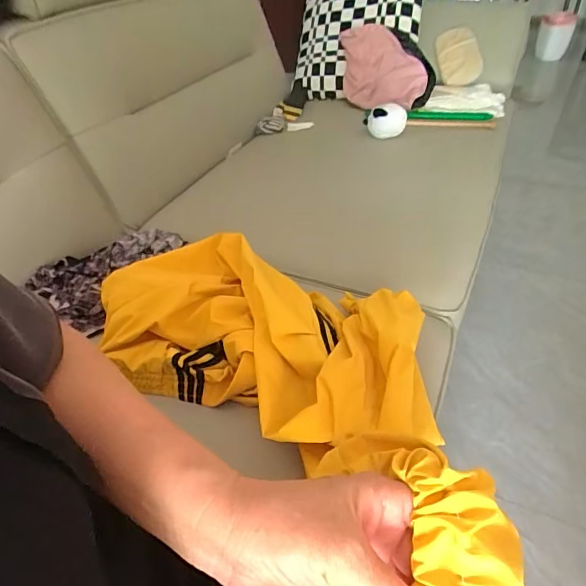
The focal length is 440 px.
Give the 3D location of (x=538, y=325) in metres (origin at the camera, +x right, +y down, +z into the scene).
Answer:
(0.667, 0.090, 1.188)

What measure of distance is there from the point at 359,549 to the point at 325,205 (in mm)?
1225

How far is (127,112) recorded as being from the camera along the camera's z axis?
0.905 m

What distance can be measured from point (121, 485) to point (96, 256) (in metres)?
0.620

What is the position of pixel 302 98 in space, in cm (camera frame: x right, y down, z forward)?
(3.2, -65.5, 147.0)

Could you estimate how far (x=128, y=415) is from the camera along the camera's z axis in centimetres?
27.4

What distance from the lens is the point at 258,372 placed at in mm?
562

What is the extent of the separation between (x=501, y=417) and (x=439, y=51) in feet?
3.757

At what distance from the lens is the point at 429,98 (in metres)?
1.333

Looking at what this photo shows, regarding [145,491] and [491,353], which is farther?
[491,353]

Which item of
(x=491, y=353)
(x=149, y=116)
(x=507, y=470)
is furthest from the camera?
(x=491, y=353)

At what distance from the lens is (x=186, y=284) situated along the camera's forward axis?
627 mm

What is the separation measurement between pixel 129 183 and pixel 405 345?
89.4 cm

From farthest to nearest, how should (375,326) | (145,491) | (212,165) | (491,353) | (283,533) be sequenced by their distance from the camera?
1. (212,165)
2. (491,353)
3. (375,326)
4. (145,491)
5. (283,533)

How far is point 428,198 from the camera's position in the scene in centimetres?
129.5

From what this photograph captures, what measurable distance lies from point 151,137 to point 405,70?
811mm

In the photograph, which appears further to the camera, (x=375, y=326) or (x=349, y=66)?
(x=349, y=66)

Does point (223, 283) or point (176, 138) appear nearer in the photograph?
point (223, 283)

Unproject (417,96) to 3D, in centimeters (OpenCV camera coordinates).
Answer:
(38.0, -60.1, 133.9)

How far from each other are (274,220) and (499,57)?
0.875 metres

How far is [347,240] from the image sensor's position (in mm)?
1409

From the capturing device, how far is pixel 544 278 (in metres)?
1.418

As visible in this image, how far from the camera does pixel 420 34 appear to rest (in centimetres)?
140.5
